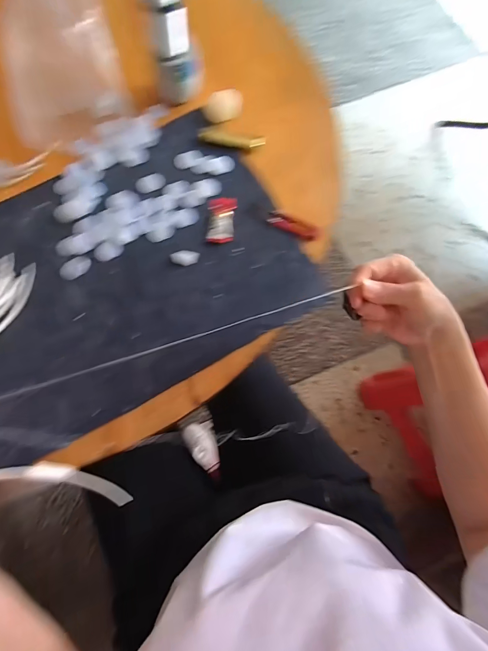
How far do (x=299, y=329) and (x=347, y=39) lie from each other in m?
1.51

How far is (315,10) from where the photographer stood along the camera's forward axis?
5.456 ft

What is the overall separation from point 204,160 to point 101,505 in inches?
20.19

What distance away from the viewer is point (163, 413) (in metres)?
0.39

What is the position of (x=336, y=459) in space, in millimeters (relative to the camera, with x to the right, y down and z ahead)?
(143, 210, 520)

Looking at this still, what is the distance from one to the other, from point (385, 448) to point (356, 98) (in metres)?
1.49

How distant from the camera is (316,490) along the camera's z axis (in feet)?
1.38

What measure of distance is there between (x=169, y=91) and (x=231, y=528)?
0.59 metres

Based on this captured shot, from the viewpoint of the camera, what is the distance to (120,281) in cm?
42.1

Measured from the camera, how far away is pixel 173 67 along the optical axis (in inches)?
18.84

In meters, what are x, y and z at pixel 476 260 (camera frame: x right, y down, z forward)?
(0.837, -0.232, 1.236)

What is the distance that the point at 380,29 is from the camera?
5.186 ft

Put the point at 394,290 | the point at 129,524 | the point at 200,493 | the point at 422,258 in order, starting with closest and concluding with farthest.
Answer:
1. the point at 394,290
2. the point at 129,524
3. the point at 200,493
4. the point at 422,258

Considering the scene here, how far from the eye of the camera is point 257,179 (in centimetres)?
47.1

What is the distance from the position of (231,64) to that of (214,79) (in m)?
0.04

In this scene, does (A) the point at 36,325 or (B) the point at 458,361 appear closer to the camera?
(B) the point at 458,361

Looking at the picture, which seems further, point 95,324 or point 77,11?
point 77,11

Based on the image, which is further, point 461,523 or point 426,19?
point 426,19

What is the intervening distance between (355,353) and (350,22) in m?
1.65

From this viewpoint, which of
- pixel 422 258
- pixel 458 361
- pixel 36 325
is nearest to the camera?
pixel 458 361

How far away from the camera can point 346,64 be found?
63.42 inches

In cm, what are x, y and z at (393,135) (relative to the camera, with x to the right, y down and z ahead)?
(64.7, -82.4, 147.7)

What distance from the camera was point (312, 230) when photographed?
0.45 meters
